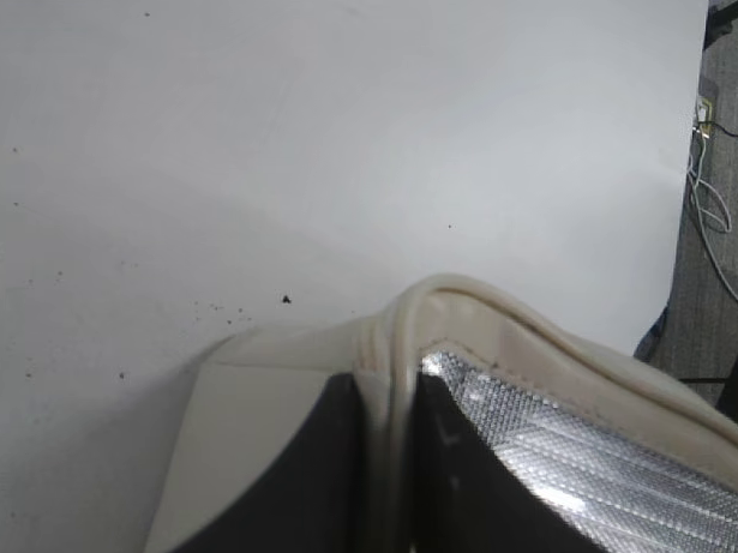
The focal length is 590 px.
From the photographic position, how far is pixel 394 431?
105 millimetres

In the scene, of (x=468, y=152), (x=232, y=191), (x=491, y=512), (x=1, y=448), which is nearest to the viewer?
(x=491, y=512)

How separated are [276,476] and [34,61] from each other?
202mm

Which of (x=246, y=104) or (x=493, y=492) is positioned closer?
(x=493, y=492)

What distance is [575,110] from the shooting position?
0.327 metres

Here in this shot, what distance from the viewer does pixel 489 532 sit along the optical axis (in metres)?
0.068

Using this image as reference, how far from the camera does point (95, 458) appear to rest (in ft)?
0.686

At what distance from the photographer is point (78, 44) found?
0.727 ft

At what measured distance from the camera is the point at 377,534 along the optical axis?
101mm

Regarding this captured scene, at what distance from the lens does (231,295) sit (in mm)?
235

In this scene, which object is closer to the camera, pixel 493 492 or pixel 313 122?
pixel 493 492

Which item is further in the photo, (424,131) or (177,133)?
(424,131)

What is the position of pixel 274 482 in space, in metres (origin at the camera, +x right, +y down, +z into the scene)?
(-0.013, 0.028, 0.080)

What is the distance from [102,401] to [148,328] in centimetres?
2.9

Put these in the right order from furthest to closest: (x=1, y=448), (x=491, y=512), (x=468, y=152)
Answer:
(x=468, y=152), (x=1, y=448), (x=491, y=512)

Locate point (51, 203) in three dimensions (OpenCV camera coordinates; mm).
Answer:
(-113, -26, 212)

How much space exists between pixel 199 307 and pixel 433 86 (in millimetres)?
155

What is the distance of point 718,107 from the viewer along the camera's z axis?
4.122 ft

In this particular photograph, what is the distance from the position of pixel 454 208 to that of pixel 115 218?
0.494 ft

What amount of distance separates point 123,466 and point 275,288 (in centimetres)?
8.4

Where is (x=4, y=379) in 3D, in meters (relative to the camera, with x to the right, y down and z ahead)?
(-0.122, 0.034, 0.200)

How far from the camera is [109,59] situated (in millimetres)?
226
